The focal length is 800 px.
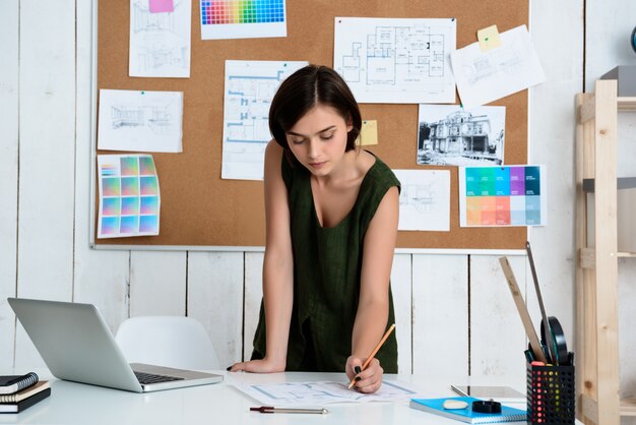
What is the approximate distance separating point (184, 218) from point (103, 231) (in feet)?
0.94

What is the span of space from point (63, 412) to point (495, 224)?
1.80m

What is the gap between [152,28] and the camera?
9.20ft

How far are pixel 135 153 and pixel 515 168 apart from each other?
1.33 metres

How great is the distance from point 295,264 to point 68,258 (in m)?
1.18

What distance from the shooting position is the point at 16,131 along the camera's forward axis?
9.28 ft

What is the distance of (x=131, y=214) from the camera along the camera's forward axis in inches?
109

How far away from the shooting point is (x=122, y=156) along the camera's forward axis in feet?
9.15

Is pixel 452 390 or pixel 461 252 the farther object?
pixel 461 252

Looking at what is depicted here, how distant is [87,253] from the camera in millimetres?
2805

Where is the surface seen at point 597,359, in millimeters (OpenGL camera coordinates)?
(879, -461, -2500)

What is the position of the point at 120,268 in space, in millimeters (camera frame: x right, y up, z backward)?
(-695, -198, -2801)

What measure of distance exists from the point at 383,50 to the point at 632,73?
0.82m

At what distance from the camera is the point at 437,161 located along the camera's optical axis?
9.05 ft

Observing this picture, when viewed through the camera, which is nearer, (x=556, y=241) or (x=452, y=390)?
(x=452, y=390)

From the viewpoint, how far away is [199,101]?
2.79 metres

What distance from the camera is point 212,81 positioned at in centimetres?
279

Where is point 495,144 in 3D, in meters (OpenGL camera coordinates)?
(0.61, 0.23, -2.75)

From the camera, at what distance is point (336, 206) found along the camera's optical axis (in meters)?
1.96

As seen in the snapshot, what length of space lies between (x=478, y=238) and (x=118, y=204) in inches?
49.5

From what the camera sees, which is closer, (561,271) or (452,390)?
(452,390)
